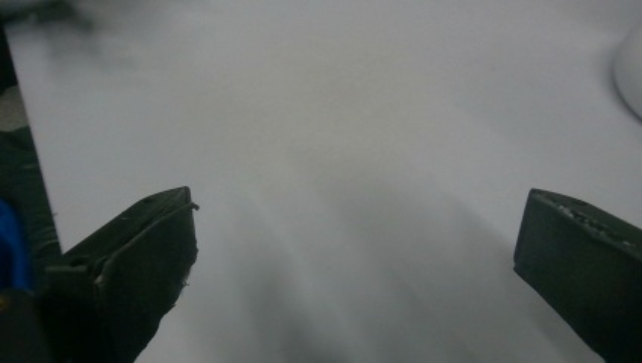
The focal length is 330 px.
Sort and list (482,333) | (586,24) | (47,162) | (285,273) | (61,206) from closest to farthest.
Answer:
(482,333), (285,273), (61,206), (47,162), (586,24)

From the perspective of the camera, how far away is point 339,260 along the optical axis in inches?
5.58

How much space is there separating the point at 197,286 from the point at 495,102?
187mm

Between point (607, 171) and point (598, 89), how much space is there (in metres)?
0.06

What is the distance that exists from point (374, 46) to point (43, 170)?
224 mm

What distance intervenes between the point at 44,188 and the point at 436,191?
8.36 inches

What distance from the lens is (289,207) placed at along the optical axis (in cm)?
16.0

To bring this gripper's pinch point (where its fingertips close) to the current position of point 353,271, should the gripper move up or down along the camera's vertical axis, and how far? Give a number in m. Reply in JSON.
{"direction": "down", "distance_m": 0.032}

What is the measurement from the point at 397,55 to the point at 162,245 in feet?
0.67

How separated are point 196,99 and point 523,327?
0.21 meters

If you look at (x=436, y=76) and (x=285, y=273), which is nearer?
(x=285, y=273)

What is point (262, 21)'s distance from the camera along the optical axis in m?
0.27

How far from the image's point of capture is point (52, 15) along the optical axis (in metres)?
0.30

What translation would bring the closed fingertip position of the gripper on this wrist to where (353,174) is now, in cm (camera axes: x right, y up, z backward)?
(0.8, 1.0, -5.6)

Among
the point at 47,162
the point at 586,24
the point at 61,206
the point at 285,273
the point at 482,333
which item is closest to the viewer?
the point at 482,333

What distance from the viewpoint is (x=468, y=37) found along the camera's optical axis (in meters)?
0.23

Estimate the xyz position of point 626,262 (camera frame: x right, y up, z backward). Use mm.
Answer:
(57, -15, -61)

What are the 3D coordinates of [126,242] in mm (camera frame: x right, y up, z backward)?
(-37, -12, -62)

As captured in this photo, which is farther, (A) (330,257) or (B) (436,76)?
(B) (436,76)

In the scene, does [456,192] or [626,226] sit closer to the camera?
[626,226]

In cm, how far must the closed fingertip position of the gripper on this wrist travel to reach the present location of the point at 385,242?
4.3

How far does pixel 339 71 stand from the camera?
221 millimetres

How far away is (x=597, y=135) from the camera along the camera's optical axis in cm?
17.1

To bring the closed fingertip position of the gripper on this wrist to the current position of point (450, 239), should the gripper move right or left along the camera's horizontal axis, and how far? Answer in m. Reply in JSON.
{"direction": "right", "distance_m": 0.048}

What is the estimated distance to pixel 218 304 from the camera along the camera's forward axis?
0.443ft

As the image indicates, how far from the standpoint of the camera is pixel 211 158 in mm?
184

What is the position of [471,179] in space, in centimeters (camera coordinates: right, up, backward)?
(7.4, 0.1, -16.1)
